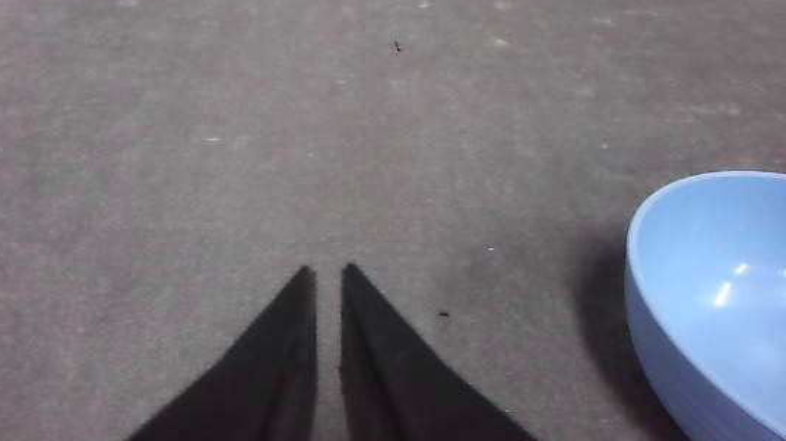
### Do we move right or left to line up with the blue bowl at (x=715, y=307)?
right

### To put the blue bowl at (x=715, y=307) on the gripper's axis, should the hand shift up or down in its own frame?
down

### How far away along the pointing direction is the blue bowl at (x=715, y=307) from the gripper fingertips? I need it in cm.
12.1 cm

